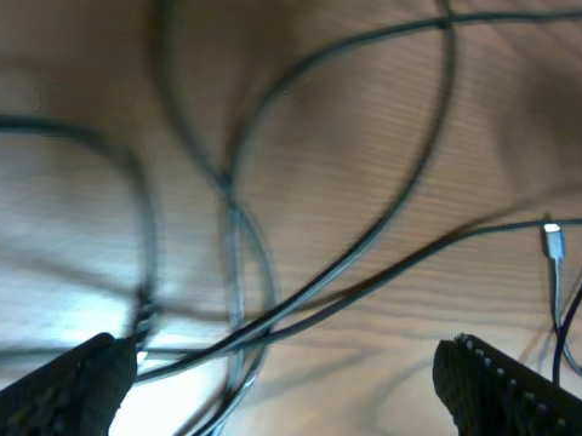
(1) Could you figure out which of the spot at <490, 224> and the spot at <397, 177> is farther away?
Solution: spot at <490, 224>
(2) Q: distance between the spot at <148, 120> and the spot at <454, 376>? [cm] Leave out the unit.
Solution: 14.0
(3) From the camera, how far is the spot at <294, 196>? [cm] Leave out the unit.
Solution: 19.2
(4) Camera-to-spot at <50, 68> range? [cm] Leave out the unit.
Solution: 14.1
(5) The spot at <148, 120>: less than 31 cm from camera?
Solution: yes
(6) Compute the depth of the spot at <454, 376> in camera coordinates. [cm] Leave out the unit.
Solution: 9.7
(7) Estimate the real-world distance between the spot at <490, 224> and the spot at <50, 68>. [cm] Leave out the unit.
Solution: 25.0
(8) Camera-to-spot at <309, 254> range? [cm] Leave out the unit.
Solution: 20.1
